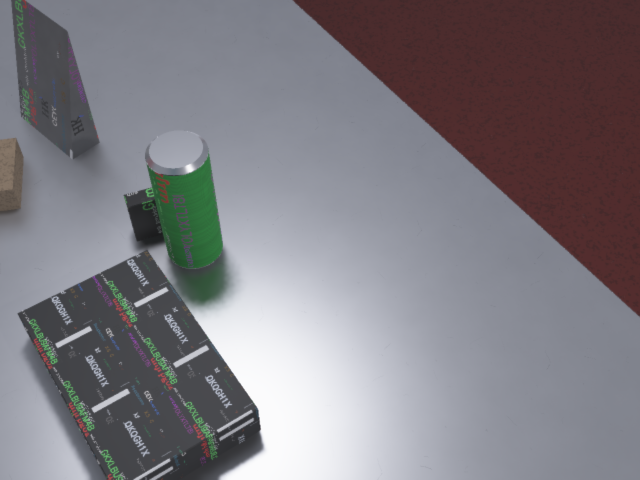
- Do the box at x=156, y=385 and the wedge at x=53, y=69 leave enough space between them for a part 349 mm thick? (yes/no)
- no
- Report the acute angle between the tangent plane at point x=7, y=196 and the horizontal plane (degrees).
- 90 degrees
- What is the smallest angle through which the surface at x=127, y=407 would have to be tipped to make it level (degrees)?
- 0 degrees
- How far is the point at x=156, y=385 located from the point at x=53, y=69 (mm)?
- 356 mm
